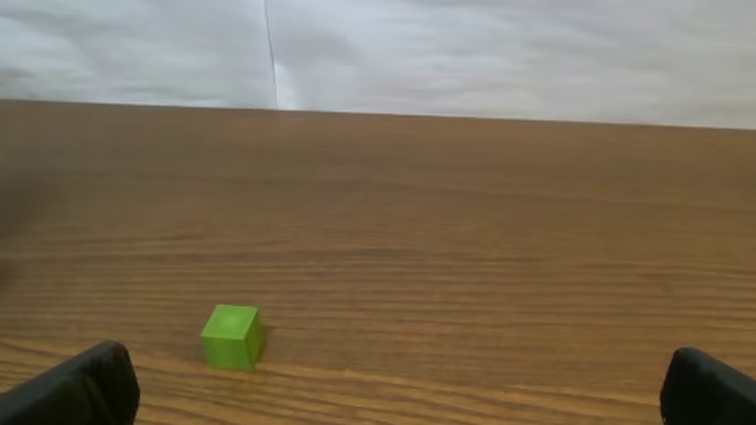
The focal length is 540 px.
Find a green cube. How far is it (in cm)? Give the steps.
Location: (231, 335)
Opposite edges: (201, 337), (262, 337)
Size in the image = 262 - 201 = 61 px
Real size ≈ 3.5 cm
Depth = focal length · real size / size in the image = 540 · 3.5 / 61 = 31.0 cm
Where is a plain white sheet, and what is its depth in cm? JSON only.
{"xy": [60, 4], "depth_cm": 62.8}
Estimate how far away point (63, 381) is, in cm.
8.2
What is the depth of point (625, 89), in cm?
60.2
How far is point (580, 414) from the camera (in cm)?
29.2
